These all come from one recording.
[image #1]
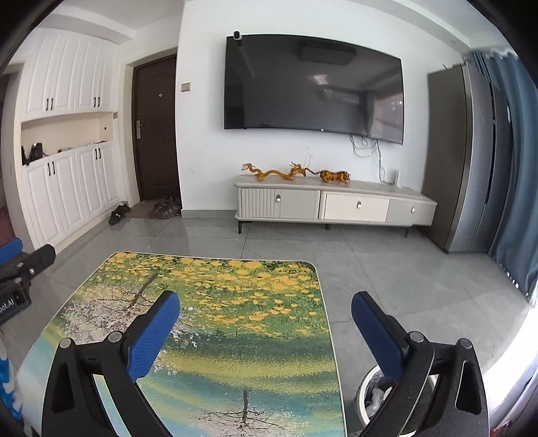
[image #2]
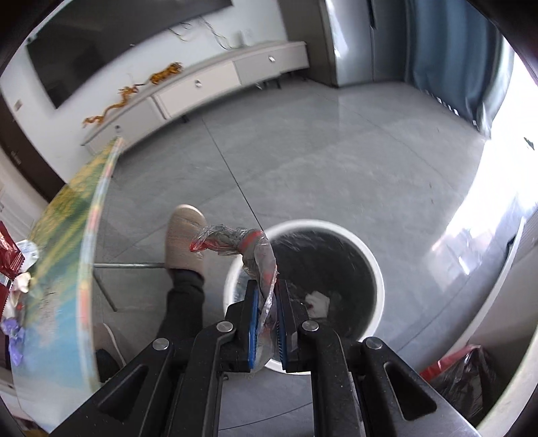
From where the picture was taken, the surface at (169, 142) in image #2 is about 1.30 m away.
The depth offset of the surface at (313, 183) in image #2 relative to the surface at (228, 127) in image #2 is -0.40 m.
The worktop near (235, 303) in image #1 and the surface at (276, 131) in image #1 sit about 1.49 m from each other.
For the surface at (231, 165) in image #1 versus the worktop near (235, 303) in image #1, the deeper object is the surface at (231, 165) in image #1.
